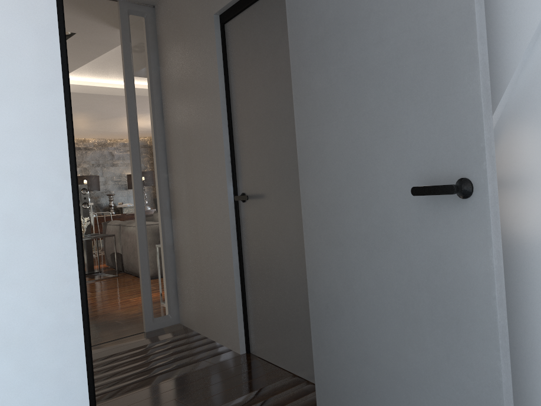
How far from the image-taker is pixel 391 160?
1670mm

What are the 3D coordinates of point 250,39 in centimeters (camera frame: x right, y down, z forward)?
(-11, -92, 293)

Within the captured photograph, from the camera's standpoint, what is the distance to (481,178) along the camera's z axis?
4.48 ft

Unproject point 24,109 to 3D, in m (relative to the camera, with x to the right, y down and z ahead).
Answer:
(-0.66, -0.25, 1.47)

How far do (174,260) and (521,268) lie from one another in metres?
3.12

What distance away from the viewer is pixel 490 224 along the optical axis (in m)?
1.35

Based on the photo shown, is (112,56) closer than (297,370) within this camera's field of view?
No

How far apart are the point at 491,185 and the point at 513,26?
459 mm

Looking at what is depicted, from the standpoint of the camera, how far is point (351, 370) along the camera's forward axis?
196 cm

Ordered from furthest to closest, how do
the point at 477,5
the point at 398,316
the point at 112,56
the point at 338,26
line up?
1. the point at 112,56
2. the point at 338,26
3. the point at 398,316
4. the point at 477,5

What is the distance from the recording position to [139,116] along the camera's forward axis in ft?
13.3

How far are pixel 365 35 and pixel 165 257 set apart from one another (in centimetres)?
287

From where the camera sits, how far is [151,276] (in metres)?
4.09

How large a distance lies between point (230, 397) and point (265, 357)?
0.52 metres

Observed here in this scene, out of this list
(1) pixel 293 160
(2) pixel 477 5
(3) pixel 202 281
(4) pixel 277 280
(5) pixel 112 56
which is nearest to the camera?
(2) pixel 477 5

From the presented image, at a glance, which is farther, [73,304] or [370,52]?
[370,52]

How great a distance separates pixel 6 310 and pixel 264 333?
6.00 feet

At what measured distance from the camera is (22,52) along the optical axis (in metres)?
1.47

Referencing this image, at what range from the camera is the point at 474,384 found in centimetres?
145

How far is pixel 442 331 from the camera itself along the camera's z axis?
153cm

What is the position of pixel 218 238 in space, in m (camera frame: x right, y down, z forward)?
(-0.33, 0.23, 3.40)

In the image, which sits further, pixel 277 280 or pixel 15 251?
pixel 277 280

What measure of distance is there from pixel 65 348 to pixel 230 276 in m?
1.80
